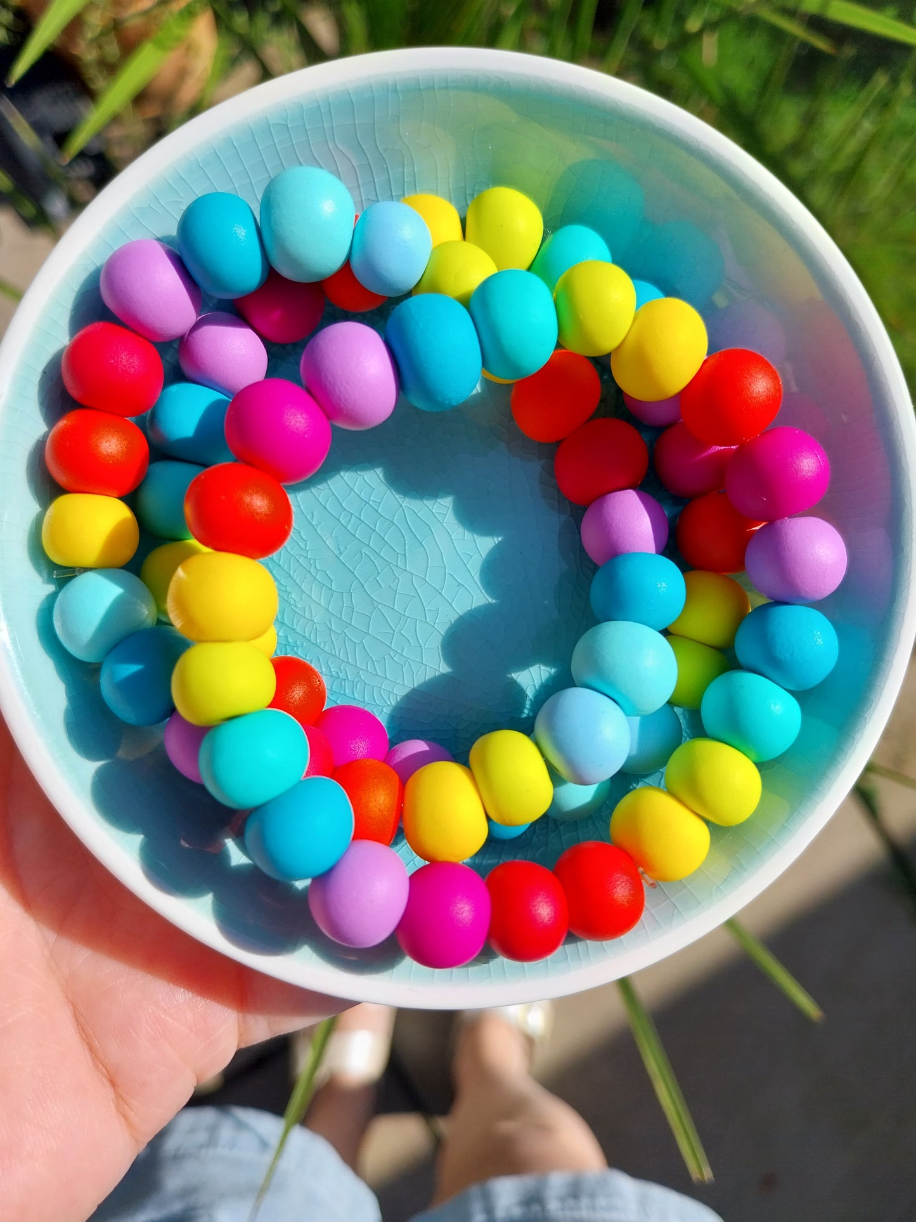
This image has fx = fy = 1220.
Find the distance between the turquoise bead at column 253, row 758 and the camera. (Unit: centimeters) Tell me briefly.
14.9 centimeters from the camera.

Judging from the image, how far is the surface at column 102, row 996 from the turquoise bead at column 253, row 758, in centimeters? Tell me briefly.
Just about 5.2 centimeters.

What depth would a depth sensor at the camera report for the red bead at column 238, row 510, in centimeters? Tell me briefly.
Roughly 15.2 centimeters.

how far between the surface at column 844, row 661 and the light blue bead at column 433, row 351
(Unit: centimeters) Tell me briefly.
~6.9 centimeters

